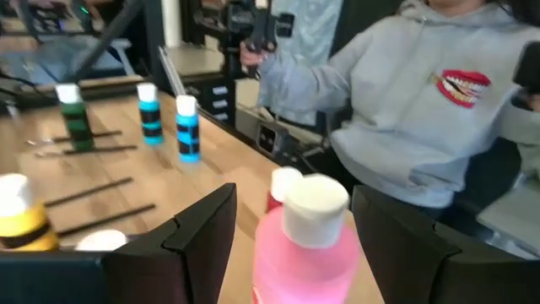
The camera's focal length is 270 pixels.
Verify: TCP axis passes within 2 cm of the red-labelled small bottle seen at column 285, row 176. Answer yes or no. No.
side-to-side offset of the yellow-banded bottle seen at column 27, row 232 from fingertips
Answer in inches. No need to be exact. 8 in to the left.
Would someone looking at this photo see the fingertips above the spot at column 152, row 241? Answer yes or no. Yes.
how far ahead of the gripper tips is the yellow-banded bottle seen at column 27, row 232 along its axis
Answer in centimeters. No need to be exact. About 8 cm.
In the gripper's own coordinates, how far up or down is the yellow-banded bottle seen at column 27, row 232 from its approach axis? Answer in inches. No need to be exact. 3 in down.
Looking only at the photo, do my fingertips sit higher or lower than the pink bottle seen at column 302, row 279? Higher.
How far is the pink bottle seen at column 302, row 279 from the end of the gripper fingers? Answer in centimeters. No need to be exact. About 3 cm.
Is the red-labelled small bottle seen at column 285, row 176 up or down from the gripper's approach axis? Down.
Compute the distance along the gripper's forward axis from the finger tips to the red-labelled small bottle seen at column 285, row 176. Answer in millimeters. About 126 mm.
